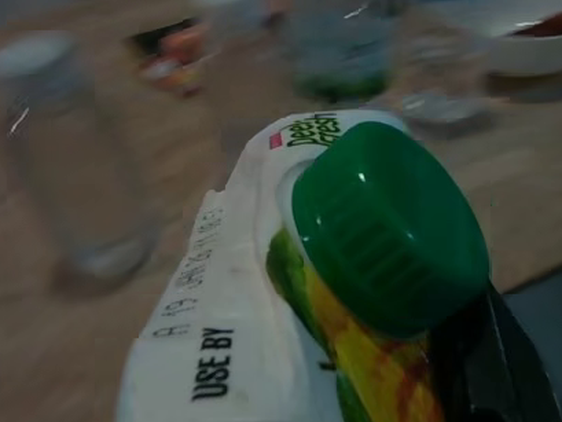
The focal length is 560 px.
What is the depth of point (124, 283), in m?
0.31
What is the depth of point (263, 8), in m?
0.30
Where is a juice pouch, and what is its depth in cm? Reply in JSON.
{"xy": [290, 345], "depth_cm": 6.0}
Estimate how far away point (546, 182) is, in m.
0.36
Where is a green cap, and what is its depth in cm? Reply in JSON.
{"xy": [390, 232], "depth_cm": 6.2}
